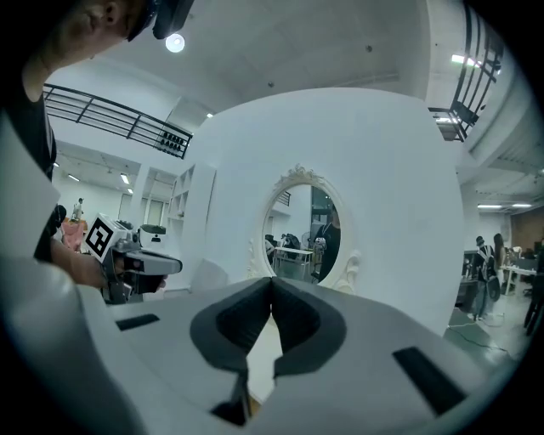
the surface at <283, 163> distance from the surface at <201, 142> - 224.8 cm.
the surface at <376, 259> distance from the surface at <189, 114> - 589.4 cm.
the surface at <272, 162> distance from the surface at <307, 183> - 32.6 cm.
the surface at <272, 162> depth from viewpoint - 84.4 cm.
range to the surface at <189, 114> - 341.6 cm.
